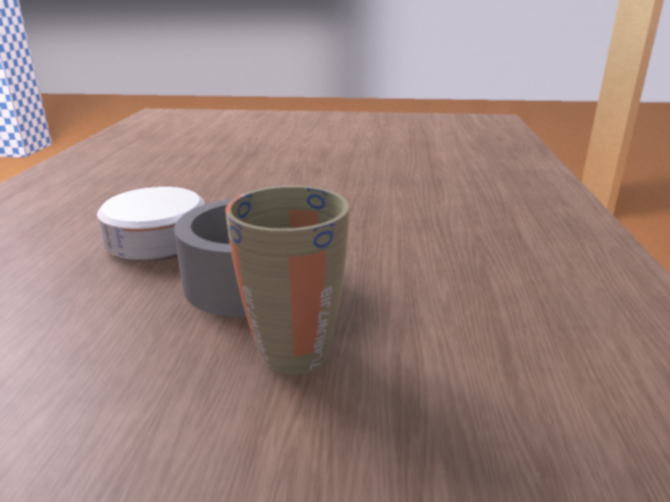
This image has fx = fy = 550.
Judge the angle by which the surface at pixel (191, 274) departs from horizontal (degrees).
90
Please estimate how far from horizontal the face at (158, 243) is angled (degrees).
90
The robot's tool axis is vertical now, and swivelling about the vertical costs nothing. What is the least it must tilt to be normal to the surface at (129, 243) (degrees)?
90
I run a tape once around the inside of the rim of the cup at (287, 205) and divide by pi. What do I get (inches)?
2.3
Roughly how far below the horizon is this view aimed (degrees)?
26
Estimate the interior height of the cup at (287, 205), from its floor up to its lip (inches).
3.4
